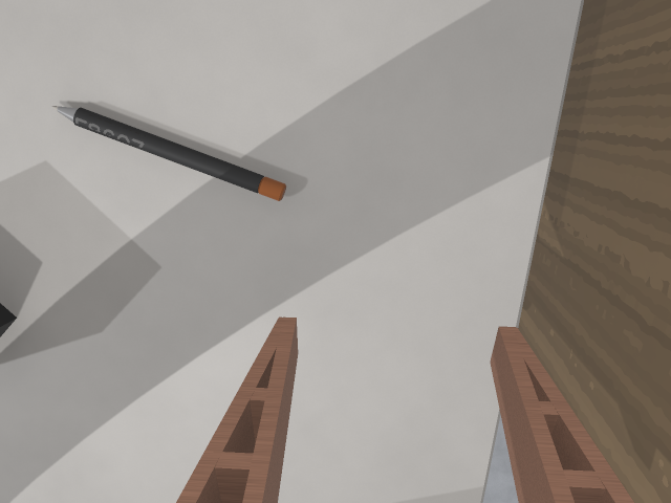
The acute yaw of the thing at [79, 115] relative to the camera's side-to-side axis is 20°.
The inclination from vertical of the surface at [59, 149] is 90°.
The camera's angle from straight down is 15°.
